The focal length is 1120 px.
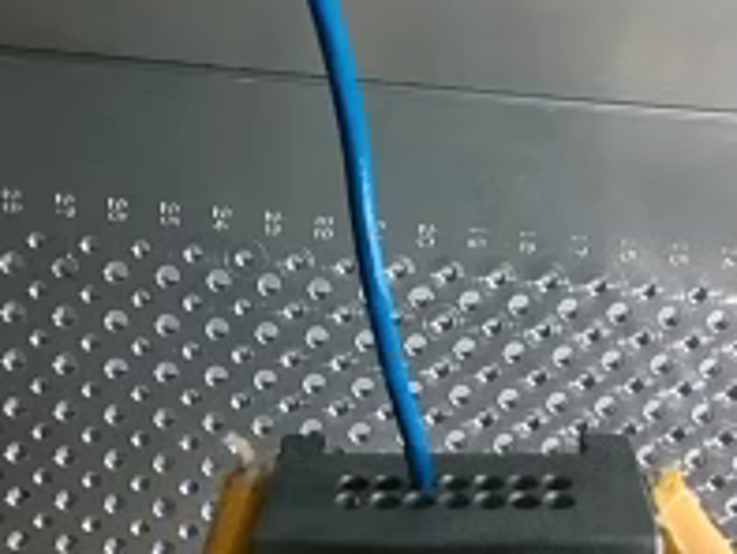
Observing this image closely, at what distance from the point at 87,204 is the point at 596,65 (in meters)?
0.201

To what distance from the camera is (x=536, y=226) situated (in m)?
0.438

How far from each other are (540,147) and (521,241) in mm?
37

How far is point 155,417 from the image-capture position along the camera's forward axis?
467 millimetres

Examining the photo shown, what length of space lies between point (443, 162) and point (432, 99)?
0.024 m

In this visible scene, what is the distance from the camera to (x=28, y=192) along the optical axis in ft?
1.461

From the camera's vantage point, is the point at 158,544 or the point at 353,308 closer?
the point at 353,308

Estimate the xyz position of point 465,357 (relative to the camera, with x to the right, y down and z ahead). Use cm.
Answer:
(3.9, 3.2, 45.2)

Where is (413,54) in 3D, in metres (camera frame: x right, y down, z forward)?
(0.017, -0.082, 0.425)

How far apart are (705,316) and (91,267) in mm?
243

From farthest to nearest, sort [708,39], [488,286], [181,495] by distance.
[181,495] > [488,286] > [708,39]

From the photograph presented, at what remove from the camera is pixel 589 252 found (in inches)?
17.28

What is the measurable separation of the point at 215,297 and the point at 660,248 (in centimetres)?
17.7

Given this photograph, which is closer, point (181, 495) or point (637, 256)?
point (637, 256)

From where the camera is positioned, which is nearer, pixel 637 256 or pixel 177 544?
pixel 637 256

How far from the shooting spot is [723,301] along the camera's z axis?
0.441 meters

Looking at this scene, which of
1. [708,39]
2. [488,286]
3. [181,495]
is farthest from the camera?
[181,495]

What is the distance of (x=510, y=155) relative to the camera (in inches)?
16.99

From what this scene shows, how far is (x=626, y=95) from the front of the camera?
42.4cm

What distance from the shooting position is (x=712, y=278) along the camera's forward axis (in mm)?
439

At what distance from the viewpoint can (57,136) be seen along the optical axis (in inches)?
17.30

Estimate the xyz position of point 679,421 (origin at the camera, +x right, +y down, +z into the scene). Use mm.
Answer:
(128, 59, 454)

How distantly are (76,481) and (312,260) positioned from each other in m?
0.138
